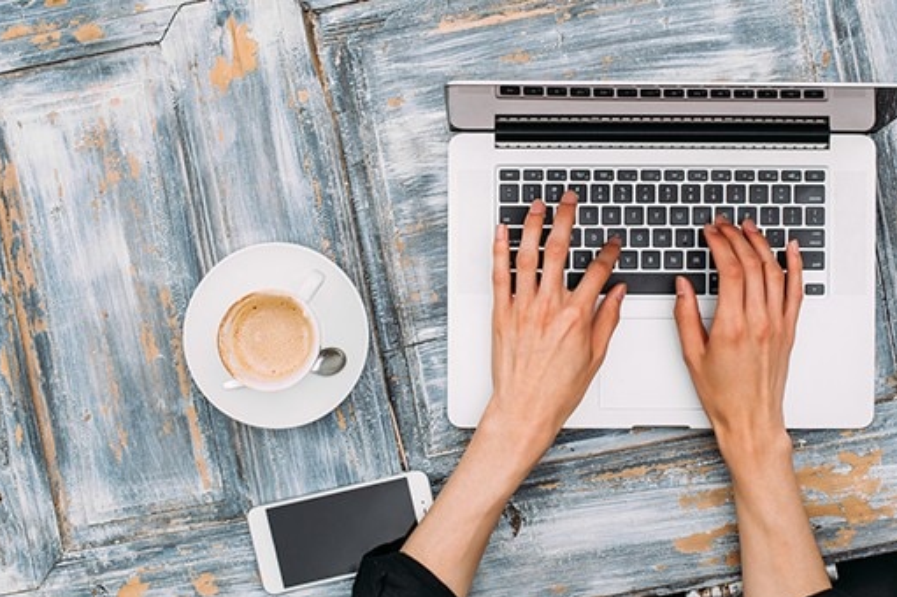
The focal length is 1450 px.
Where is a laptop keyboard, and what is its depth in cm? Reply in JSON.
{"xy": [673, 220], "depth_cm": 118.1}
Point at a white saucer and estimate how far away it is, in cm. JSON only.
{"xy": [327, 311], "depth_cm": 117.2}
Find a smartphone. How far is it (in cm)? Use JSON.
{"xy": [334, 529], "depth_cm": 119.0}
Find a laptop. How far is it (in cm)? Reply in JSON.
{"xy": [664, 222], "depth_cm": 118.1}
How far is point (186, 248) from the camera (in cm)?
119.5
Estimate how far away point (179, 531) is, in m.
1.196
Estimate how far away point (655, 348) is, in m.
1.185
